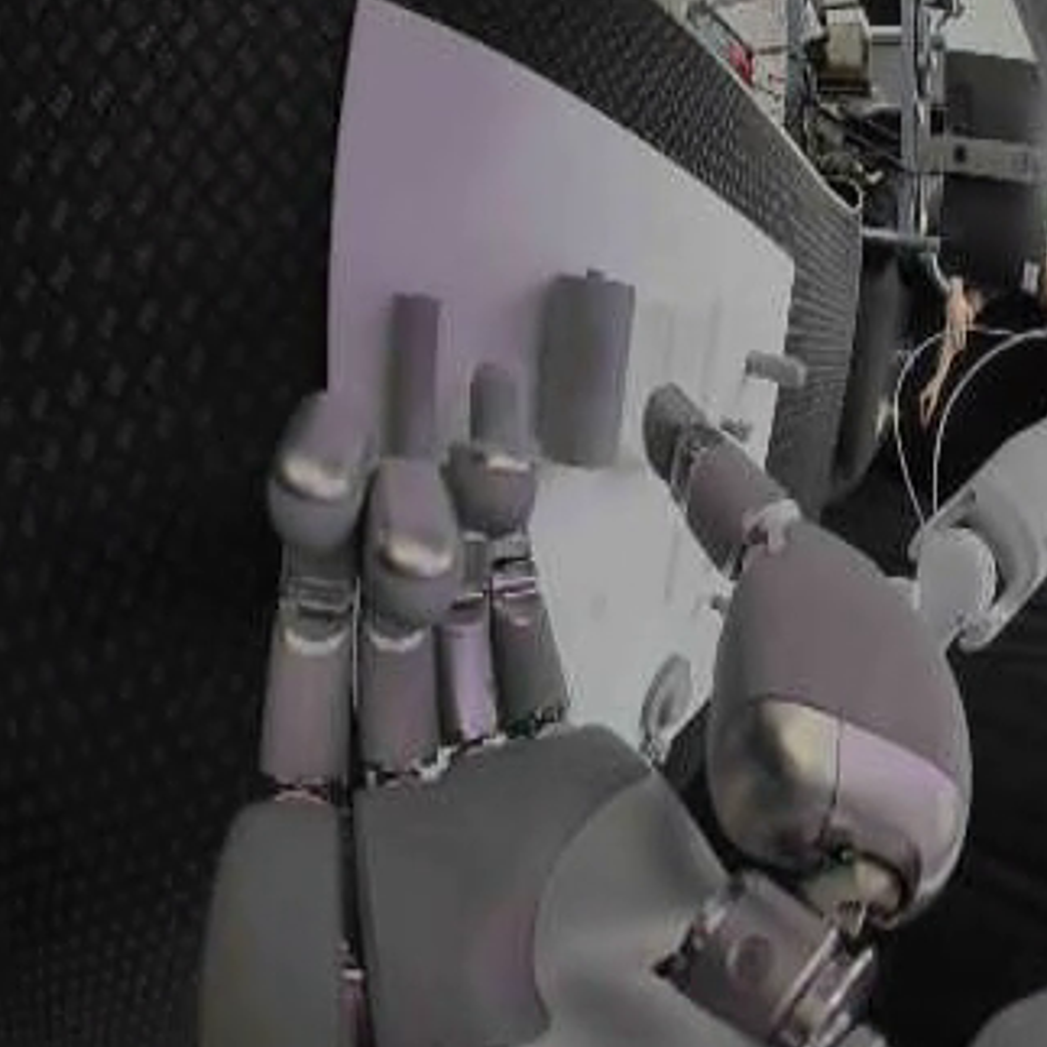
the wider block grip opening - 0.036 metres
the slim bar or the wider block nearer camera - the slim bar
